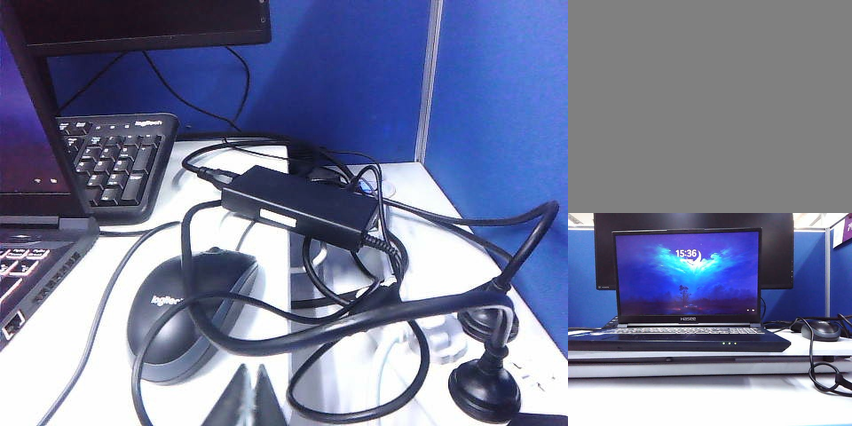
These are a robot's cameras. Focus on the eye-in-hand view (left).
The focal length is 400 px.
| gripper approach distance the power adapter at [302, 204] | 23 centimeters |
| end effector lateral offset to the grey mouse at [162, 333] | 6 centimeters left |
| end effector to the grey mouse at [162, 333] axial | 8 centimeters |
